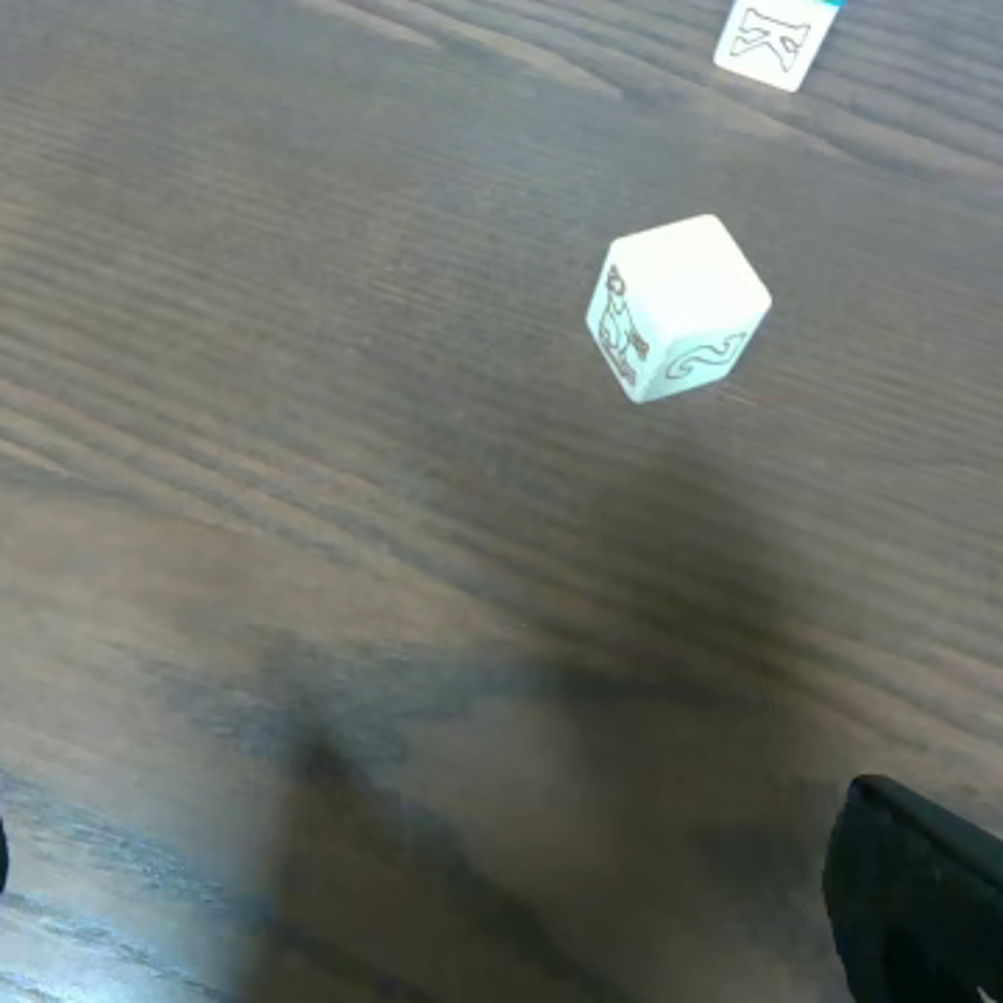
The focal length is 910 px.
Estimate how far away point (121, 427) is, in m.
0.22
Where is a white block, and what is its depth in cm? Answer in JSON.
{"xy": [683, 302], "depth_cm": 20.8}
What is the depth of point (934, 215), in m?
0.27
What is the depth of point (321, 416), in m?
0.22
